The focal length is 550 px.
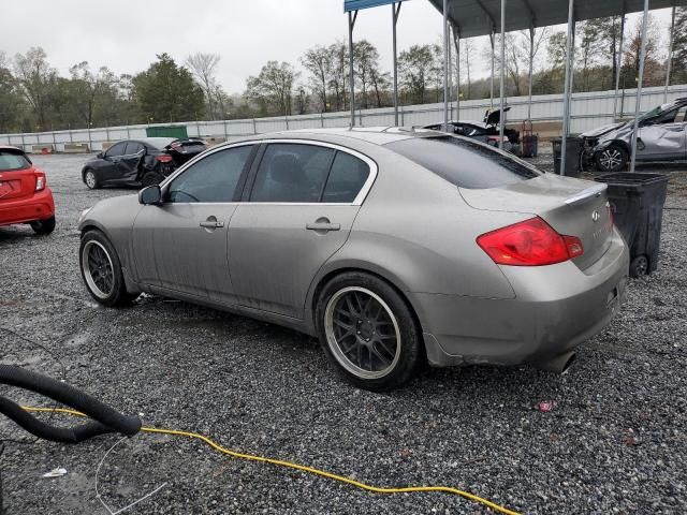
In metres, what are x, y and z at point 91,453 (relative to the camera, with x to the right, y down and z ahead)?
(-1.29, 1.00, 2.79)

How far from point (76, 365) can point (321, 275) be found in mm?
1968

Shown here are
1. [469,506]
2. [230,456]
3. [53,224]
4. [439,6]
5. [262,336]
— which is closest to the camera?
[469,506]

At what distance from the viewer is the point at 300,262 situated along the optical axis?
338 centimetres

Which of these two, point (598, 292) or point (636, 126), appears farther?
point (636, 126)

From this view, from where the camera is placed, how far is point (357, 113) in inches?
1348

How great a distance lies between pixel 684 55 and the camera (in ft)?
119

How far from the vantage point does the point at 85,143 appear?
45.8m

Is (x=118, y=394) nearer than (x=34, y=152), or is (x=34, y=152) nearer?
(x=118, y=394)

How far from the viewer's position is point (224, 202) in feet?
12.9

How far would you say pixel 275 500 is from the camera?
2.38 metres

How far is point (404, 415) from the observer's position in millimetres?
3004

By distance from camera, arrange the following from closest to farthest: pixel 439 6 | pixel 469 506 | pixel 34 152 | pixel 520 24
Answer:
pixel 469 506 → pixel 439 6 → pixel 520 24 → pixel 34 152

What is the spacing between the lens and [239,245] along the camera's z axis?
371 cm

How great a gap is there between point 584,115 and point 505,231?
26.7 meters

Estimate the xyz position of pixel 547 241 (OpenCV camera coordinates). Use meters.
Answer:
(1.03, -0.08, 2.74)

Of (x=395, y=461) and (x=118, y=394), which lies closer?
(x=395, y=461)

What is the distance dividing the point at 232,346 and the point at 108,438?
4.17 ft

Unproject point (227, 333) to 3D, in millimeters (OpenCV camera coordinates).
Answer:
(-924, 600, 4328)

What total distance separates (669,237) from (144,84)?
67.8 metres

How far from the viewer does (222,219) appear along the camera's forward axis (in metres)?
3.85

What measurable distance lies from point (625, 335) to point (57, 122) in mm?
74366

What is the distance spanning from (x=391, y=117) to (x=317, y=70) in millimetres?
24632
